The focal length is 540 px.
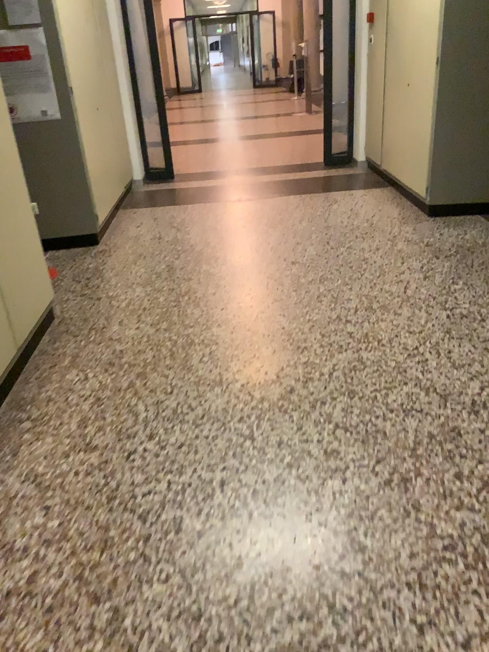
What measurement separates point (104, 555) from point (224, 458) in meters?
0.54

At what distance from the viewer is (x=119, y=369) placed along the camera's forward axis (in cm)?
263

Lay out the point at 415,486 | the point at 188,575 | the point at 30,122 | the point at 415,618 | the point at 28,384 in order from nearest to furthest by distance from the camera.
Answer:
the point at 415,618
the point at 188,575
the point at 415,486
the point at 28,384
the point at 30,122

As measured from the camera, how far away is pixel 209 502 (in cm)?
182

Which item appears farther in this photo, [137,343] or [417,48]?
[417,48]

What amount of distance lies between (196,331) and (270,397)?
758 mm

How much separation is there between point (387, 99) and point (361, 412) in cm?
373

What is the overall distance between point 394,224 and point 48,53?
2856 millimetres

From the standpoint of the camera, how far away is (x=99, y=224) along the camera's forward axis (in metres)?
4.54

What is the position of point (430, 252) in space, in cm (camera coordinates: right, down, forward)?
(130, -46, 375)

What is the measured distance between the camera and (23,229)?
267 cm

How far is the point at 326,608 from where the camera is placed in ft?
4.75

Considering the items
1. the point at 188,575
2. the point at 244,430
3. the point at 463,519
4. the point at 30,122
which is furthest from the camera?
the point at 30,122

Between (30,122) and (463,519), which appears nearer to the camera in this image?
(463,519)

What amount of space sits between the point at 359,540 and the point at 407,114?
381 centimetres

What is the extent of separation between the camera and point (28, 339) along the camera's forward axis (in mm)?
2637

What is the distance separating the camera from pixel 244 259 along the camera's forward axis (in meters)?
3.88

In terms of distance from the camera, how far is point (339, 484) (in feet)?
6.10

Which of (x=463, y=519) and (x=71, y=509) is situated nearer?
(x=463, y=519)

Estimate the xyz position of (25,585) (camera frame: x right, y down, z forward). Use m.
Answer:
(-0.63, 0.77, 1.57)

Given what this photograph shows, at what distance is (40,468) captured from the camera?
2.02 metres

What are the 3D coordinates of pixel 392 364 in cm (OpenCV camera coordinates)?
(69, 21, 250)

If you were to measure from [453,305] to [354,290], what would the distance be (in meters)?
0.58
